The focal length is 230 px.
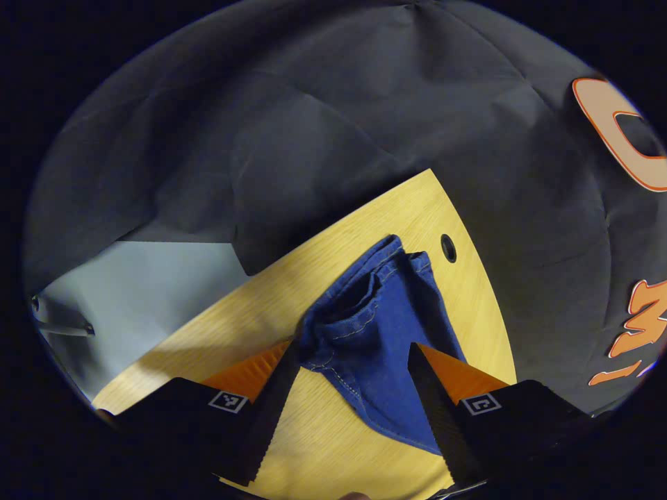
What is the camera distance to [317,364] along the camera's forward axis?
14.8cm

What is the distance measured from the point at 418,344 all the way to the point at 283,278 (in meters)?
0.115

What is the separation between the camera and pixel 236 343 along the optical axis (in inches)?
5.19

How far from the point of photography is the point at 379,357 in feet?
0.575

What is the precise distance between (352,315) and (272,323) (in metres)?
0.064

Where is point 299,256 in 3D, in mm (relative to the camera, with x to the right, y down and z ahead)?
(-29, 6, 185)

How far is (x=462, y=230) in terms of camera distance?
42.6 centimetres

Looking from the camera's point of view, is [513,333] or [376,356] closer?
[376,356]

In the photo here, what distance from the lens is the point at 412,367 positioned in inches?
5.09

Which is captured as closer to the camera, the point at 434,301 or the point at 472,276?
the point at 434,301

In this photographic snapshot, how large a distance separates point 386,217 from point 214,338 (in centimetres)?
24.2

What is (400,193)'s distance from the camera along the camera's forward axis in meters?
0.316

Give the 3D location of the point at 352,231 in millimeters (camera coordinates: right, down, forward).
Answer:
(20, -22, 231)

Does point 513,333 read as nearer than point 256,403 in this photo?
No

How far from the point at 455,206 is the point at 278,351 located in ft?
1.537

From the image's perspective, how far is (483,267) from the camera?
453mm

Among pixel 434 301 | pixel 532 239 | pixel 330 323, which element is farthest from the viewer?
pixel 532 239

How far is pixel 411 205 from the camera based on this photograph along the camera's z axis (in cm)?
32.3

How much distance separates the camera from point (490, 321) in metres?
0.404

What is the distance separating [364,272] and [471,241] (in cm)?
37.4

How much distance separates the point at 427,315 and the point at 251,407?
0.218 m

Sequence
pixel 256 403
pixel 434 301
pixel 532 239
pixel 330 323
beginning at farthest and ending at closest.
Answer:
pixel 532 239 > pixel 434 301 > pixel 330 323 > pixel 256 403

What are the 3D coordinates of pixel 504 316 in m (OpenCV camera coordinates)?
(0.477, 0.212, 0.462)
